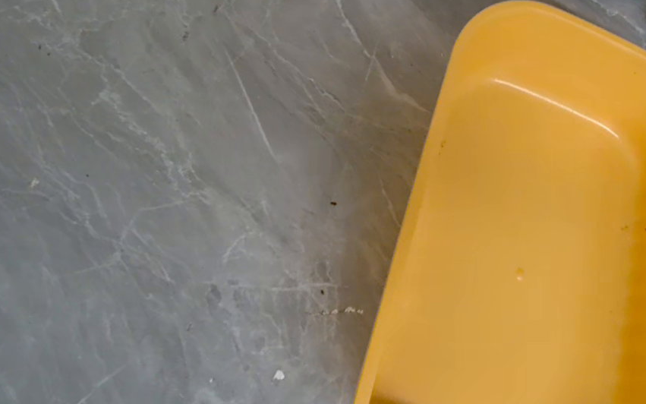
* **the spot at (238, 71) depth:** 0.295 meters
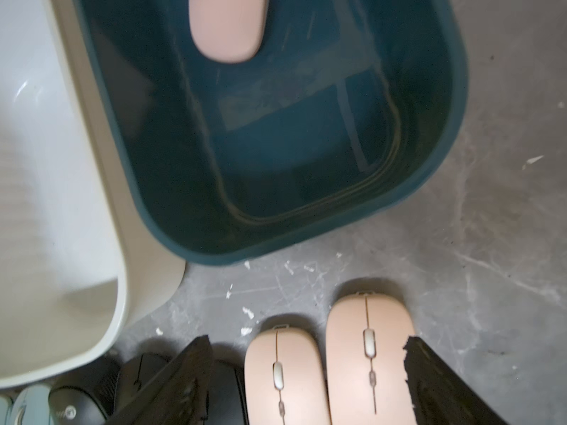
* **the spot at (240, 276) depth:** 0.189 meters
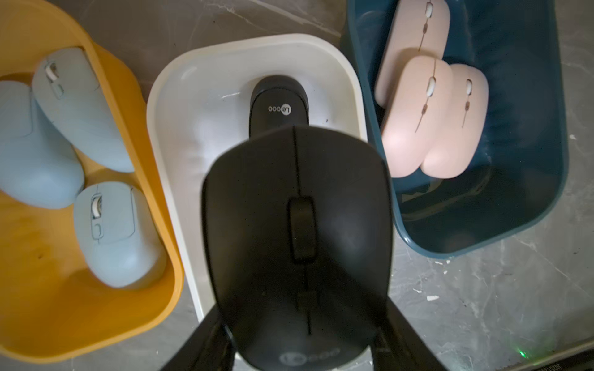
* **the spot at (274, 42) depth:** 0.154 meters
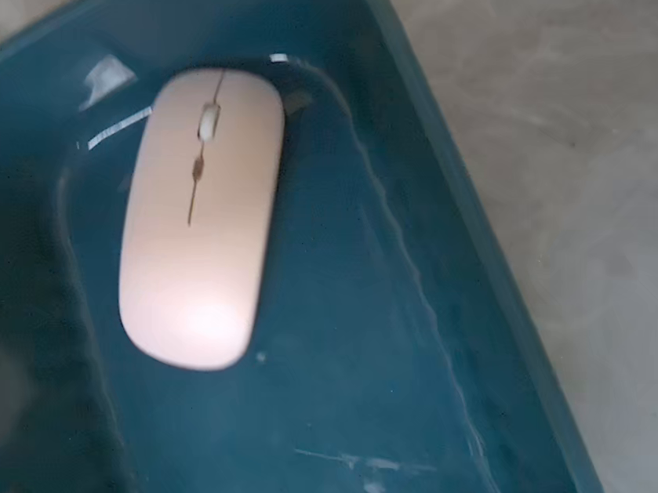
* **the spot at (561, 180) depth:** 0.215 meters
